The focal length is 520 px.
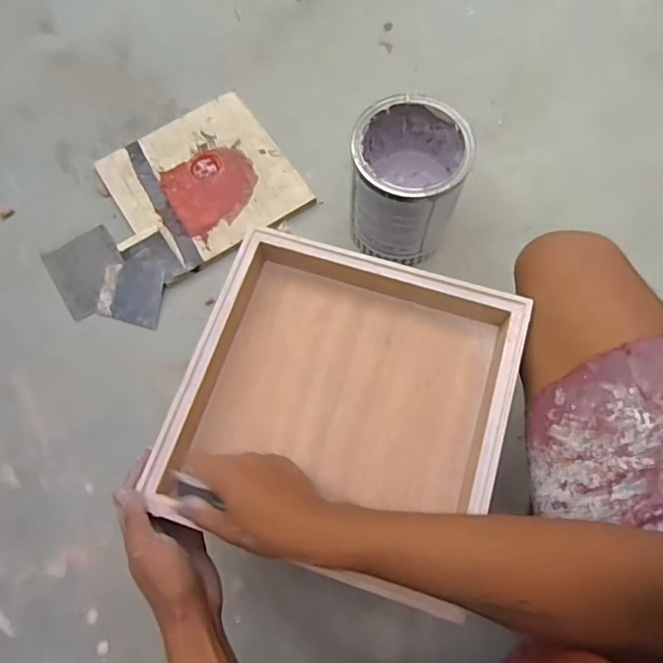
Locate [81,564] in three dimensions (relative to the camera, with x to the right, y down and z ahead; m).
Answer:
(-0.350, 0.326, 0.726)

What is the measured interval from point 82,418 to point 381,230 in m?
0.52

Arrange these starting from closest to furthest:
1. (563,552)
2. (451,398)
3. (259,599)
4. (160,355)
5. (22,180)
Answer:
(563,552), (451,398), (259,599), (160,355), (22,180)

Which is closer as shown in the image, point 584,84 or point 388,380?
point 388,380

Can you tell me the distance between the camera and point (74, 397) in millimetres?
783

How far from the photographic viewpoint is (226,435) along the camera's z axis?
526 mm

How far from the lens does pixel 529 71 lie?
974 mm

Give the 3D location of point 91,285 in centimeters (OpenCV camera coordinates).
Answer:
(-39.4, -7.5, 85.4)

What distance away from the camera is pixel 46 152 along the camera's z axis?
923mm

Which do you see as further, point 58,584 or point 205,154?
point 205,154

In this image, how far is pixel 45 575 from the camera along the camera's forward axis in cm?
71.9

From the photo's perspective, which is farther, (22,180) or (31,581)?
(22,180)

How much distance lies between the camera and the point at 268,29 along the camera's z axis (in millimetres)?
1017

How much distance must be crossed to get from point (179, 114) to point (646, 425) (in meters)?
0.90

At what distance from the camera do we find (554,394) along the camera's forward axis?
50.6 centimetres

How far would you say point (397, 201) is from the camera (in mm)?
683

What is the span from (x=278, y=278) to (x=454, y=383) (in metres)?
0.23

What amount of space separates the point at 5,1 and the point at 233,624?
1232mm

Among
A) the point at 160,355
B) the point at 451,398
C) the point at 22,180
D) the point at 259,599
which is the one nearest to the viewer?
the point at 451,398

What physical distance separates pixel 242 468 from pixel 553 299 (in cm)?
34.3

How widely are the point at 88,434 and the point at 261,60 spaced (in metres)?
0.72

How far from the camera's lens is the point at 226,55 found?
1.00 m

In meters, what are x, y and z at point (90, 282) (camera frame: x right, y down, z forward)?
(-0.396, -0.081, 0.854)
